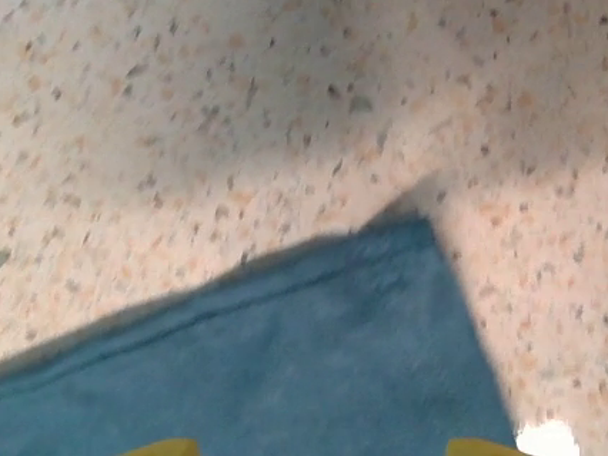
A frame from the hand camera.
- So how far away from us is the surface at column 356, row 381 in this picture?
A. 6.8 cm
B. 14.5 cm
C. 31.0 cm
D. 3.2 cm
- B.
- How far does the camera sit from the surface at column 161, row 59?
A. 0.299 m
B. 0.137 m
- B.
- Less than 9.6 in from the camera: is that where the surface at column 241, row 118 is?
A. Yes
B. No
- A.
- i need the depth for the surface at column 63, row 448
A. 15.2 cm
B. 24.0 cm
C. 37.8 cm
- A.
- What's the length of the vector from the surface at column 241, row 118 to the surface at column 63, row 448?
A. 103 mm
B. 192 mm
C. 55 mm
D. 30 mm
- A.
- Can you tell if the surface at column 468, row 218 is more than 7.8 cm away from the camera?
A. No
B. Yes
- B.
